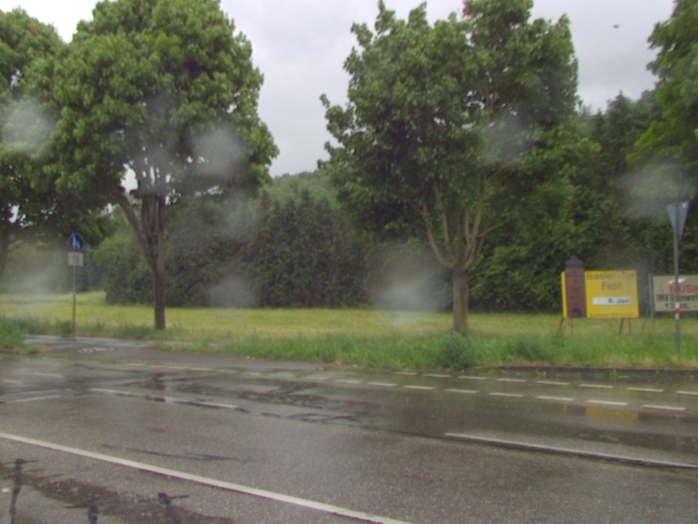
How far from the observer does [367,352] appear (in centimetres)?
1692

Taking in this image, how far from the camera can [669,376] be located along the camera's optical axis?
49.6 ft

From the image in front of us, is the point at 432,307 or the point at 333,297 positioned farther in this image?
the point at 333,297

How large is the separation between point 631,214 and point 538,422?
32936mm

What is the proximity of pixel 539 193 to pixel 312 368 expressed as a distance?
30.8ft

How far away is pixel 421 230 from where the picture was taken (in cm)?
2185

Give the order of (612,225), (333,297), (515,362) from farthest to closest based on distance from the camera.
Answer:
1. (333,297)
2. (612,225)
3. (515,362)

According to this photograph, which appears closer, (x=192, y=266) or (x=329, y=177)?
(x=329, y=177)

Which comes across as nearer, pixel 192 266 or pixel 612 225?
pixel 612 225

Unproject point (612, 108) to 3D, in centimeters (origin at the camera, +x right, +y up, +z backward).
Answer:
(1477, 850, -4815)

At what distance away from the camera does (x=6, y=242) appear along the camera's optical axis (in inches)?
1154

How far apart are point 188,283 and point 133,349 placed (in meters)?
46.9

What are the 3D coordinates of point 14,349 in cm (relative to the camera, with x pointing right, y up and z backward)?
(-864, -220, -1944)

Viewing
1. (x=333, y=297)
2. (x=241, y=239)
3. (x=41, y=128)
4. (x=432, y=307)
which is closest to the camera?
(x=41, y=128)

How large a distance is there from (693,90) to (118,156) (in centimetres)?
1479

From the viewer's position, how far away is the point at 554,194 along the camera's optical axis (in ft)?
69.6

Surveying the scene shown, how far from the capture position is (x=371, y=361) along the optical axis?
16.4 meters

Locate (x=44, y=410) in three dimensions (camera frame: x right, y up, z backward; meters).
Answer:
(-3.86, -1.84, -9.58)

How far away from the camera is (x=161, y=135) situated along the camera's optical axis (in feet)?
80.7

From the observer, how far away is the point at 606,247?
147 feet

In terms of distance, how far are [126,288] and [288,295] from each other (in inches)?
819

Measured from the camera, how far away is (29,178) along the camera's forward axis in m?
26.3

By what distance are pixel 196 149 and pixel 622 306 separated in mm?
12768
